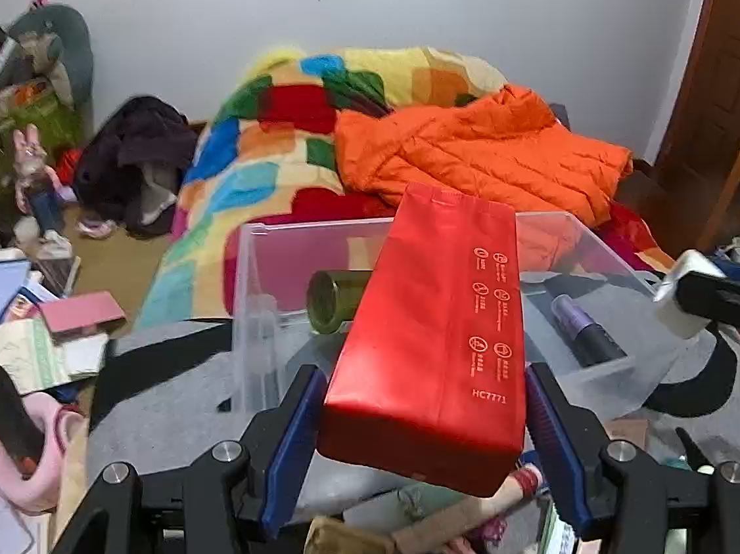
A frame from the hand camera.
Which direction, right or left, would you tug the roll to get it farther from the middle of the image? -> right
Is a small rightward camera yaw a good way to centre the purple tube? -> yes
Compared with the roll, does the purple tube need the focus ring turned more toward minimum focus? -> no
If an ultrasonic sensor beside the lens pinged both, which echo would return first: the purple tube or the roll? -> the roll
